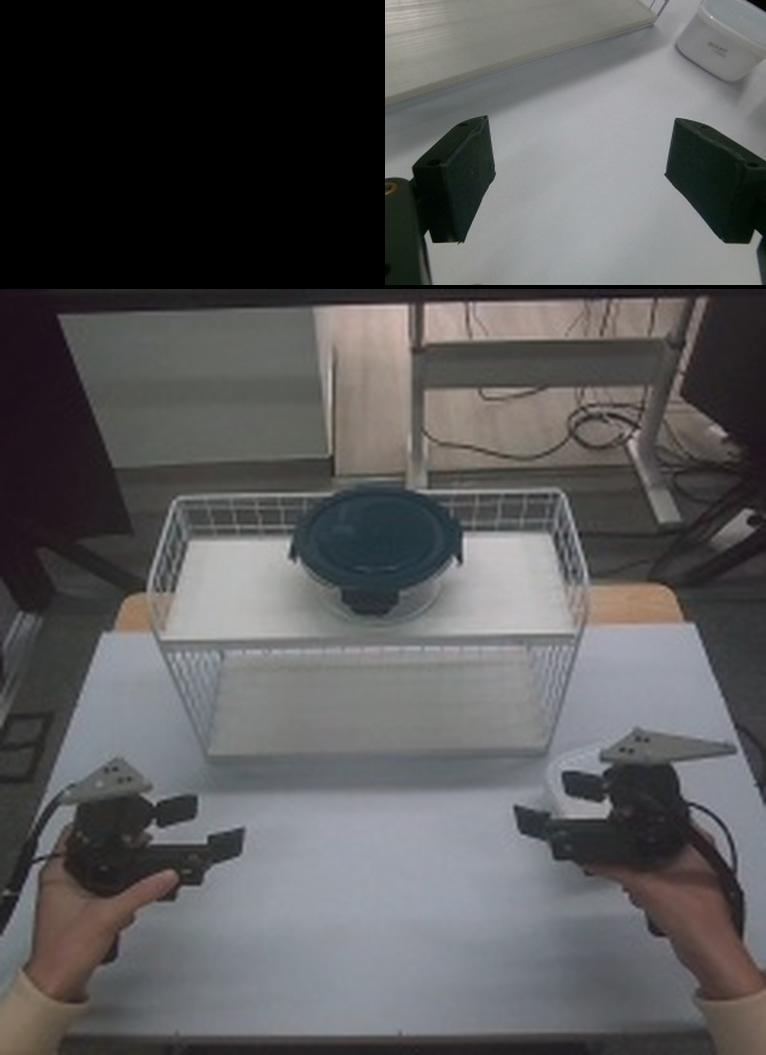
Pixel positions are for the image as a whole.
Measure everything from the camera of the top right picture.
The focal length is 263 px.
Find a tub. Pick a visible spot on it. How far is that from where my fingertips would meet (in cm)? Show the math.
Where the fingertips would meet: pixel (575, 129), depth ≈ 10.8 cm
Tub: pixel (730, 35), depth ≈ 32.7 cm
Forward = object depth − fingertip depth = 32.7 − 10.8 = 21.9 cm
Right of the fingertips ≈ 20.5 cm
Down from the fingertips ≈ -12.9 cm
Total distance = √(forward² + right² + down²) = √(21.9² + 20.5² + (-12.9)²) = 32.7 cm
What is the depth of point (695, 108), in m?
0.326
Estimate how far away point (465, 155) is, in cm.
8.3
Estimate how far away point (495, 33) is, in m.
0.273
